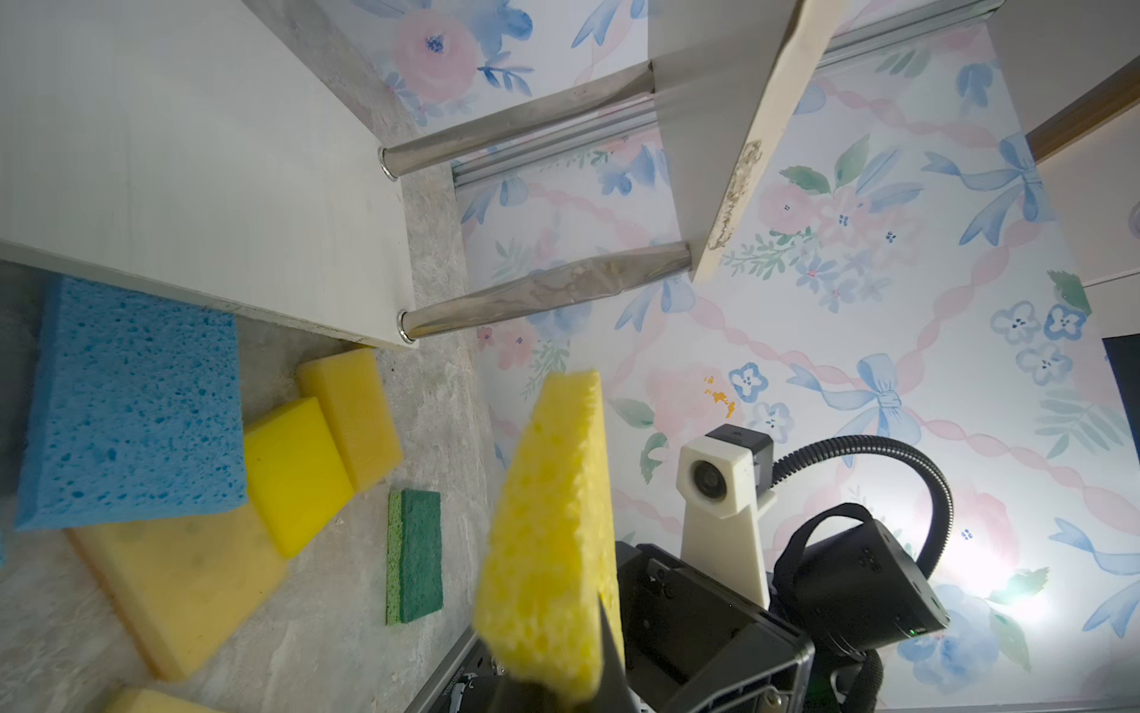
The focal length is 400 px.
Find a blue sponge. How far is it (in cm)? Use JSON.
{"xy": [136, 451], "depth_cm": 18.9}
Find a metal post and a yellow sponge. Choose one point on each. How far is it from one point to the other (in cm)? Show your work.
Metal post: pixel (595, 278), depth ≈ 34.8 cm
Yellow sponge: pixel (298, 479), depth ≈ 28.5 cm
Offset in the image plane ≈ 26.2 cm
Depth offset = 34.8 - 28.5 = 6.3 cm
Total distance = sqrt(offset in the image plane^2 + depth offset^2) = sqrt(26.2^2 + 6.3^2) = 26.9 cm
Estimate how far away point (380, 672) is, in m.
0.358
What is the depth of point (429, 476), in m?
0.493
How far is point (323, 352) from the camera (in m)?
0.362
